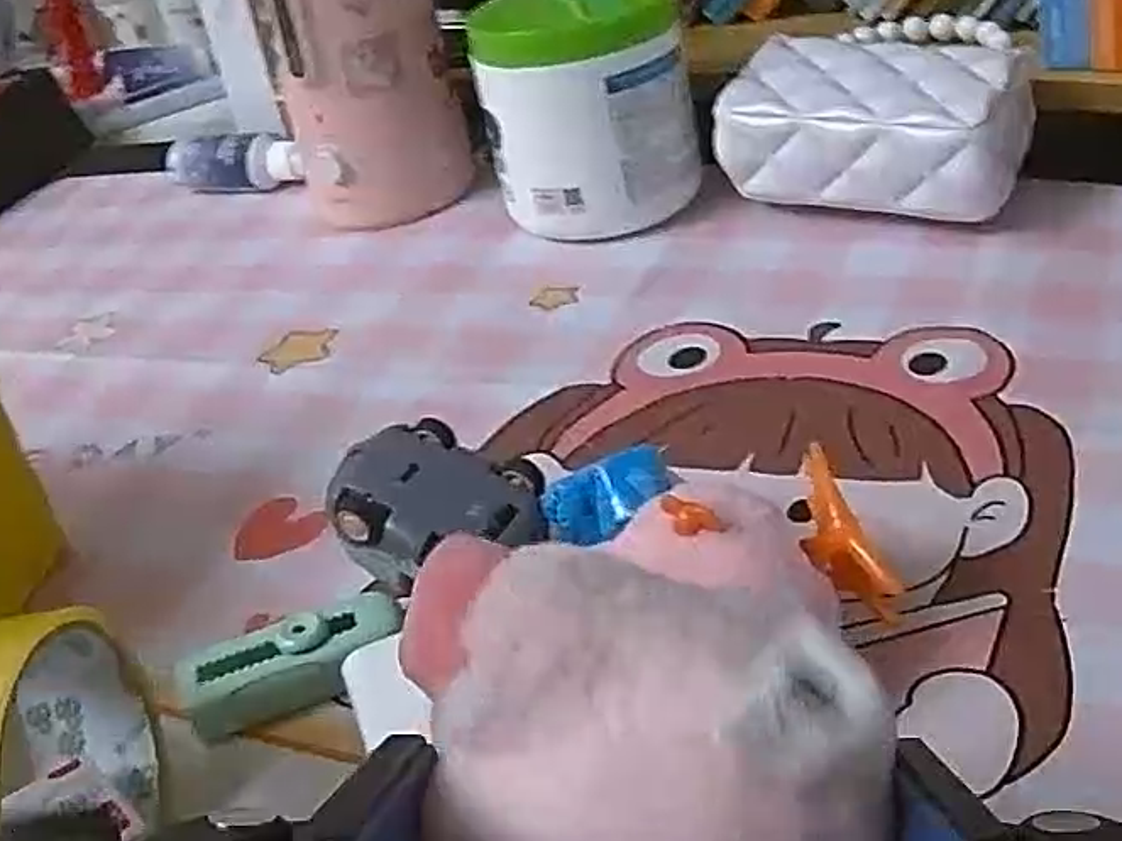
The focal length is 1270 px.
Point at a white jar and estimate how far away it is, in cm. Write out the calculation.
Pixel: (584, 85)
Endpoints: (490, 129), (688, 85)
Apparent span = sqrt((688 - 490)**2 + (129 - 85)**2) = 203 px
Real span ~ 8.7 cm
Distance = focal length * real span / apparent span = 1270 * 8.7 / 203 = 54.4 cm
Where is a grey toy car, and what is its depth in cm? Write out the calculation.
Pixel: (405, 489)
Endpoints: (337, 533), (525, 460)
Apparent span = sqrt((525 - 337)**2 + (533 - 460)**2) = 202 px
Real span ~ 5.7 cm
Distance = focal length * real span / apparent span = 1270 * 5.7 / 202 = 35.8 cm
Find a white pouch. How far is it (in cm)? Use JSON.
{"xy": [913, 131], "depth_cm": 47.6}
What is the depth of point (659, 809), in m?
0.11
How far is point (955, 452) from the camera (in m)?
0.39
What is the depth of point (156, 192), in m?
0.73
